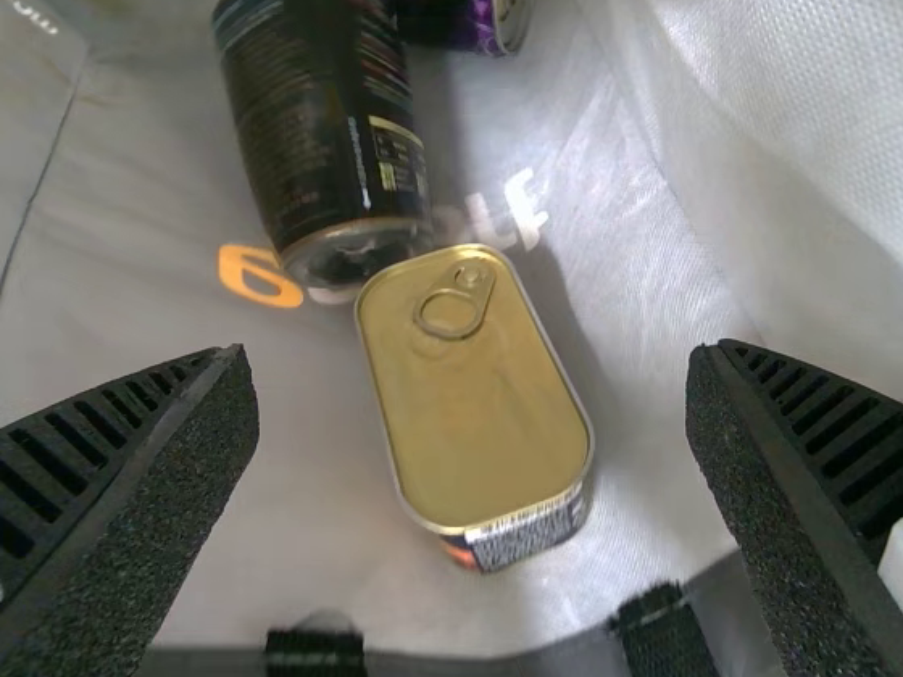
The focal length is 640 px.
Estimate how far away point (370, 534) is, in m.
0.229
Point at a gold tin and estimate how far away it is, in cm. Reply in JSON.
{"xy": [468, 392], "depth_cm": 19.7}
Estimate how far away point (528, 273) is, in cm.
26.8
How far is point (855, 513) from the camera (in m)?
0.071
